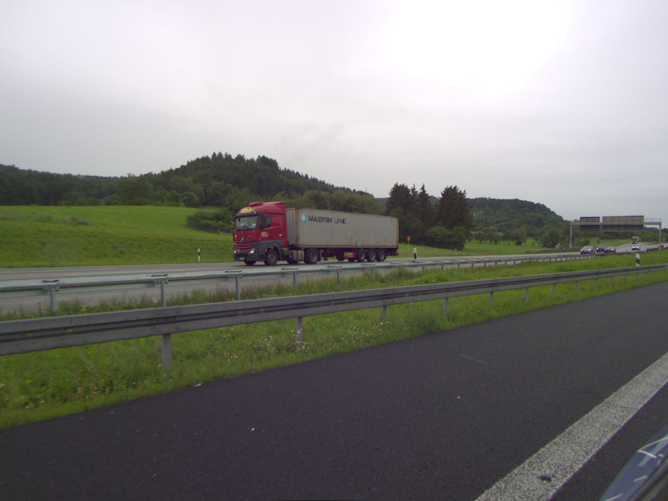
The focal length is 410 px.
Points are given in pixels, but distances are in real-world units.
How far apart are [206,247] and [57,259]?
1156cm

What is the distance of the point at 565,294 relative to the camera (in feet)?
43.0

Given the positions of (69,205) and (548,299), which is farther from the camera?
(69,205)

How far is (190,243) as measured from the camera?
112 feet

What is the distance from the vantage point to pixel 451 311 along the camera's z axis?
9.13 meters

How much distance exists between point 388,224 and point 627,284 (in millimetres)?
19835

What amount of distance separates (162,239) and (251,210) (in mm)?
11120

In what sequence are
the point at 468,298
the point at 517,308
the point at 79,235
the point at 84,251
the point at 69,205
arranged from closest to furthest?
the point at 517,308 < the point at 468,298 < the point at 84,251 < the point at 79,235 < the point at 69,205

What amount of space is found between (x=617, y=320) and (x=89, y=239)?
100 ft

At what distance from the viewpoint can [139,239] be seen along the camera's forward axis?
3152cm

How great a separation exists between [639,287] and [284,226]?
59.5 feet

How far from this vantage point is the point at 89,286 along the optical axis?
782cm

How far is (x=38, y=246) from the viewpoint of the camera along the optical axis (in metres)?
25.5

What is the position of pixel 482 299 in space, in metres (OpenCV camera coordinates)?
(3.86, 1.22, 11.00)

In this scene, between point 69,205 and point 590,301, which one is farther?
point 69,205

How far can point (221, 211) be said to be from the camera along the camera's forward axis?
58.3 meters

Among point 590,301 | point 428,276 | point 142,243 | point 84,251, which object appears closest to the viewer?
point 590,301

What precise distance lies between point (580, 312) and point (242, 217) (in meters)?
20.6

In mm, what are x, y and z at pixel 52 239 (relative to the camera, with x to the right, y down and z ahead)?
(-18788, -730, 26980)

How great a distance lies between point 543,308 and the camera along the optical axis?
1039cm

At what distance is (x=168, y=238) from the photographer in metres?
33.4

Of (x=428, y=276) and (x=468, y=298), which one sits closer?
(x=468, y=298)

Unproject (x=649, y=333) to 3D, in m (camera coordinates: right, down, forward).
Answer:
(5.53, 1.39, 7.49)
